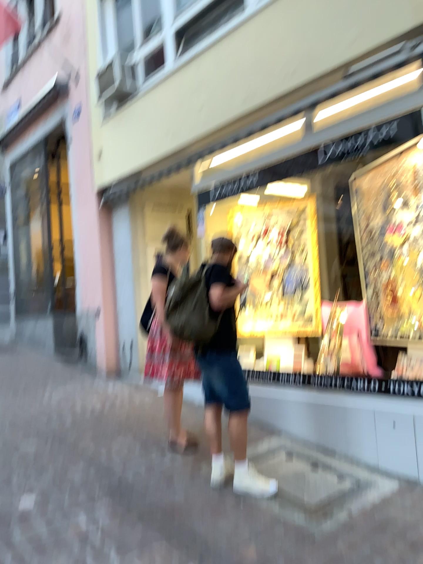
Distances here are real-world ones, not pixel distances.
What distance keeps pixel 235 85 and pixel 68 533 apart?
3.56 metres

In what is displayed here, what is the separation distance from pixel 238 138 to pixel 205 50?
40.7 inches

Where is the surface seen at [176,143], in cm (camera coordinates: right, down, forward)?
(-34, -132, 469)

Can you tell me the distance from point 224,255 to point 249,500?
1525 mm

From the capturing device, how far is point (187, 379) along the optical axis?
12.2 feet

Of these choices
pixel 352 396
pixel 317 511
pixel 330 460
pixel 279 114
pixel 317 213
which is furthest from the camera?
pixel 317 213

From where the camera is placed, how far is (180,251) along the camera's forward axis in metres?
3.85

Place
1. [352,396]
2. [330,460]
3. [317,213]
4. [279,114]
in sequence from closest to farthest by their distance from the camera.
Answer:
1. [330,460]
2. [352,396]
3. [279,114]
4. [317,213]

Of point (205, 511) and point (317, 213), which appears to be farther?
point (317, 213)

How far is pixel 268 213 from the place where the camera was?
4.87 metres

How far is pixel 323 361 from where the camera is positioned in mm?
4457

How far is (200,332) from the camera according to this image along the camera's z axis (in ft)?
10.1

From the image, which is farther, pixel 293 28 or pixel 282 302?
pixel 282 302

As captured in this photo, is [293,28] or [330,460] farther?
[293,28]

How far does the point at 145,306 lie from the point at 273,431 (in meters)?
1.55

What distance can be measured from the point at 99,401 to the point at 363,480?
242 centimetres

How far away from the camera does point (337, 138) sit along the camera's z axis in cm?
378

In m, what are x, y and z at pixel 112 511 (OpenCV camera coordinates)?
(-0.59, 1.42, 2.84)

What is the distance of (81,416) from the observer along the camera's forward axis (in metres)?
3.97

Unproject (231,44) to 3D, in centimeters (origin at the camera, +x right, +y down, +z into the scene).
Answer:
(18, -204, 414)

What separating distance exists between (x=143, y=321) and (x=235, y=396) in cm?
106

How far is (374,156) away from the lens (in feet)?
11.3

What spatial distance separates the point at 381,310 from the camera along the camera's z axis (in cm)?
386
